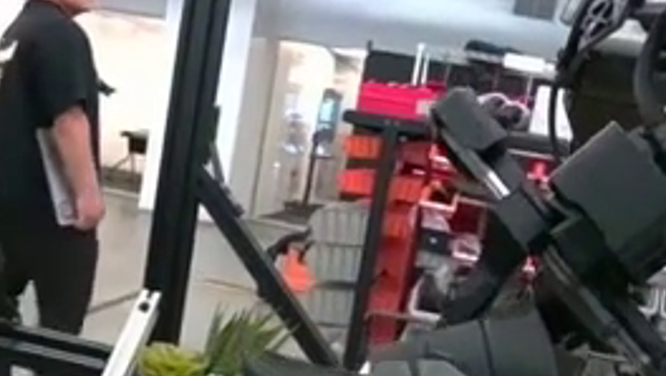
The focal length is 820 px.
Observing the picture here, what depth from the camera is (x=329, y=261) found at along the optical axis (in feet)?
9.157

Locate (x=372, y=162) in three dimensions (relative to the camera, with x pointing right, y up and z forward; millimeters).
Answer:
(128, 78, 2693)

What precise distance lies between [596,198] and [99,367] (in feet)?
1.921

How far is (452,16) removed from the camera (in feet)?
16.464

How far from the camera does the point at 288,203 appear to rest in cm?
489.0

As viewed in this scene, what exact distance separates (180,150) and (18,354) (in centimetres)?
27.2

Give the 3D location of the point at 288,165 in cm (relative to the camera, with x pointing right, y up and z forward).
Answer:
(-26.2, 12.6, 490.1)

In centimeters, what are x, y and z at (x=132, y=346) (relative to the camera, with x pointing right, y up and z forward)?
(-17.9, -14.2, 71.7)

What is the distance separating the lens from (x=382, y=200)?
8.488 feet

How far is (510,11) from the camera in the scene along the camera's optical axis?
4974 mm

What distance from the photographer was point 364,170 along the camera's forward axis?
8.905 ft

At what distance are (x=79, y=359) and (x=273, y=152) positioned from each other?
415.0cm

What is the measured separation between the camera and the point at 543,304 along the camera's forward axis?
0.371 m

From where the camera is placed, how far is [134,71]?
16.516 ft

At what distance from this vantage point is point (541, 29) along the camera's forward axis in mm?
4938
